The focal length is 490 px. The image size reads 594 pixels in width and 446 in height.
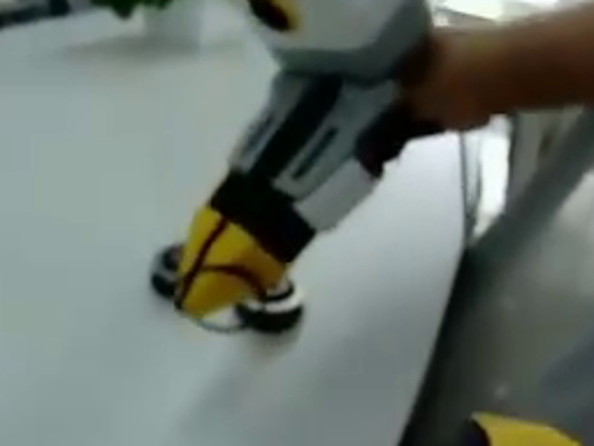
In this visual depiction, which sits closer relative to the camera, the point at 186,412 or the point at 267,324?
the point at 186,412

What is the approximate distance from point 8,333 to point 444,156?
477 mm

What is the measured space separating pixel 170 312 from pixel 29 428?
4.39 inches

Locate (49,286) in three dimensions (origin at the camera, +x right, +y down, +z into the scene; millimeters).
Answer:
(-155, 42, 283)

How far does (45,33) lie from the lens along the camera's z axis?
1.00 metres

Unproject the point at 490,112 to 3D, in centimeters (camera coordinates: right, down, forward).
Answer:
(10.7, -5.7, 24.9)

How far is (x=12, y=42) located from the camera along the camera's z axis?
924 millimetres

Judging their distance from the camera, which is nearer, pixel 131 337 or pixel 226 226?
pixel 226 226

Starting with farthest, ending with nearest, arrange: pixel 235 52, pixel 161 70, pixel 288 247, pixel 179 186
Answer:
pixel 235 52
pixel 161 70
pixel 179 186
pixel 288 247

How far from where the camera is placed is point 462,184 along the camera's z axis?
495 millimetres

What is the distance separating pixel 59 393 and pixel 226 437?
0.285ft

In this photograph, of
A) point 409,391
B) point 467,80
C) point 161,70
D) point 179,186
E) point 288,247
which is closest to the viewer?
point 288,247

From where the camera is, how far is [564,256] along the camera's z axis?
0.960ft

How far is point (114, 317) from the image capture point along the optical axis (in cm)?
27.2

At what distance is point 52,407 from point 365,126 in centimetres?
19.6

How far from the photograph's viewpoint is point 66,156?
0.44 metres

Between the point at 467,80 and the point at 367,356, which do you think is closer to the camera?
the point at 467,80

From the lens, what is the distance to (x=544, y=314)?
0.28 meters

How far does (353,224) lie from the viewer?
399mm

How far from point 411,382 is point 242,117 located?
0.41m

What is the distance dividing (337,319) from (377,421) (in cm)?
7.9

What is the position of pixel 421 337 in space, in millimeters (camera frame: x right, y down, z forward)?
(79, 70, 294)

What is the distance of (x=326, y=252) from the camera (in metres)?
0.36
